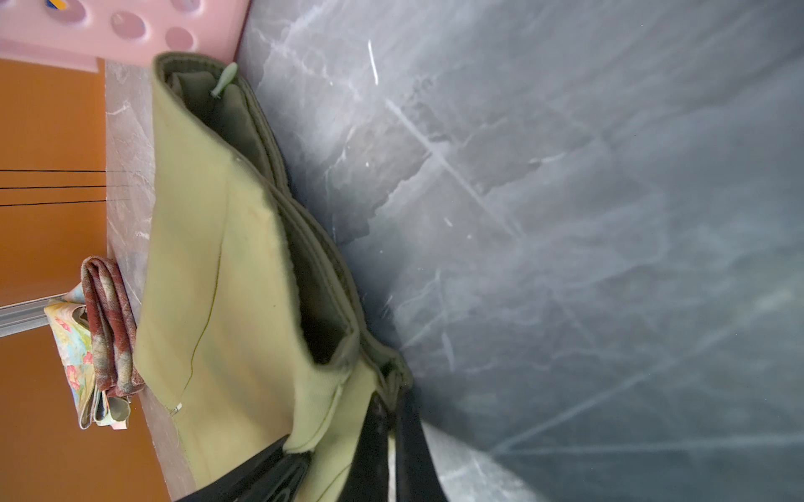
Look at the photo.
Aim at the pink perforated basket at <121, 30> image vertical direction = Up.
the pink perforated basket at <121, 30> left/right of gripper = Left.
